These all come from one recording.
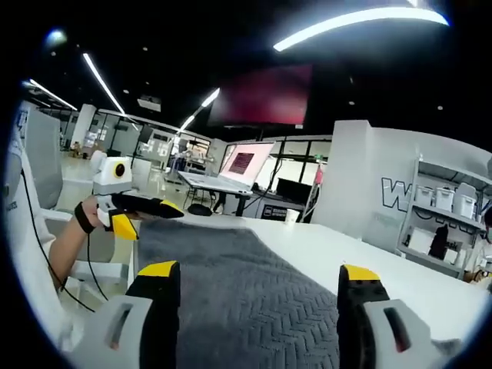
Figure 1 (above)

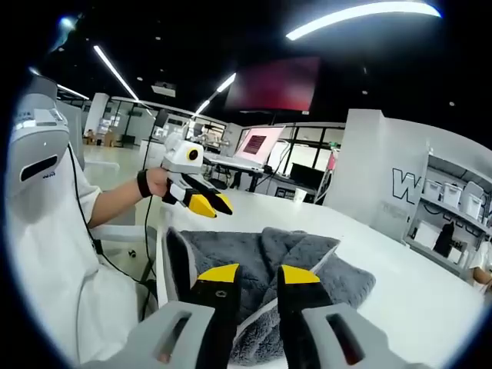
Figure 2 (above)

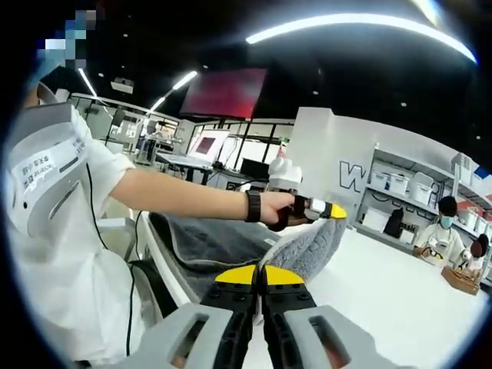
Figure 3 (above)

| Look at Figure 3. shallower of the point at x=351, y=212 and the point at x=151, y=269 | The point at x=151, y=269 |
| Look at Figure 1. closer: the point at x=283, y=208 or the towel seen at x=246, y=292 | The towel seen at x=246, y=292 |
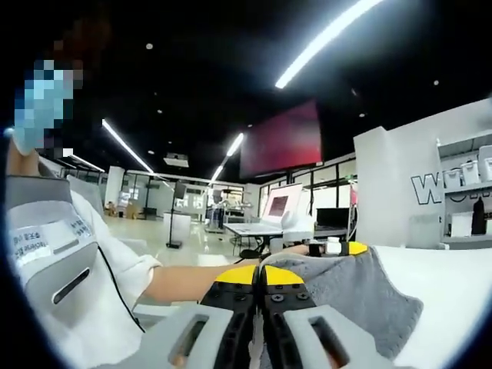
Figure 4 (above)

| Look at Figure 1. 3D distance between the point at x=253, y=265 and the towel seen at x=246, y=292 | 0.3 feet |
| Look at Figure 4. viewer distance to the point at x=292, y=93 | 7.1 feet |
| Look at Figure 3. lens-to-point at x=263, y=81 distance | 2.4 feet |
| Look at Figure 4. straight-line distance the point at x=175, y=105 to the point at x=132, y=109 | 3.3 feet |
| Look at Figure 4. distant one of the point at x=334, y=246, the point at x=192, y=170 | The point at x=192, y=170 |
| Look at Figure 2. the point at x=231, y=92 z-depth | 3.0 feet |
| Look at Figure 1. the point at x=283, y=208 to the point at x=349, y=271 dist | 8.5 feet |
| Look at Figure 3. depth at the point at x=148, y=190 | 0.8 feet |
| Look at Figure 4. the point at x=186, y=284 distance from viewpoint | 0.9 feet |
